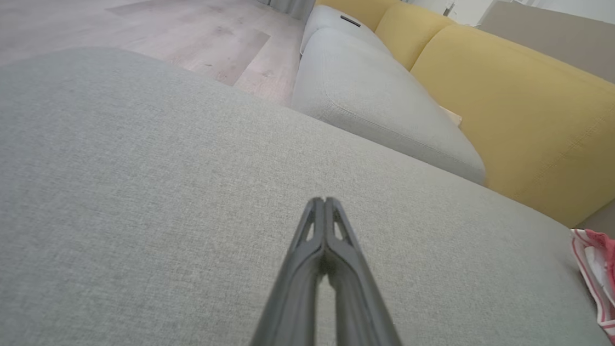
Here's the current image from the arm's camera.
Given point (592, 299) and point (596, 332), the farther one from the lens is point (592, 299).
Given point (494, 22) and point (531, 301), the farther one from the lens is point (494, 22).
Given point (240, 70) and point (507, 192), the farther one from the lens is point (240, 70).
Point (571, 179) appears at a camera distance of 25.2 inches.
